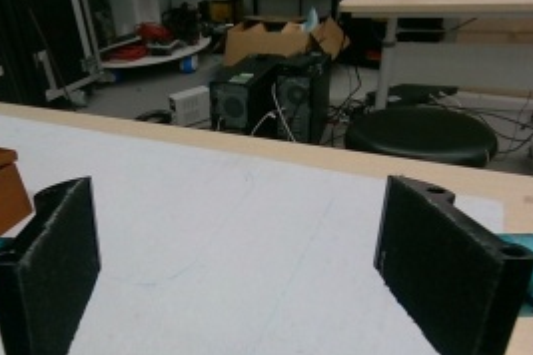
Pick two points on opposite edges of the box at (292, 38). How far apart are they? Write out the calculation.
Actual size ~ 71.9 cm
Edge pixels: (227, 42), (344, 35)
Size in the image = sqrt((344 - 227)**2 + (42 - 35)**2) = 117 px
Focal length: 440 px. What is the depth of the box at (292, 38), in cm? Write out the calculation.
Distance from the camera = focal length * actual size / size in the image = 440 * 71.9 / 117 = 270.4 cm
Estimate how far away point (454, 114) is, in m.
1.000
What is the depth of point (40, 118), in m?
0.602
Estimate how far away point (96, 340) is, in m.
0.269
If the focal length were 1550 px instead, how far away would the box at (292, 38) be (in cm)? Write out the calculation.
Distance from the camera = focal length * actual size / size in the image = 1550 * 71.9 / 117 = 952.5 cm
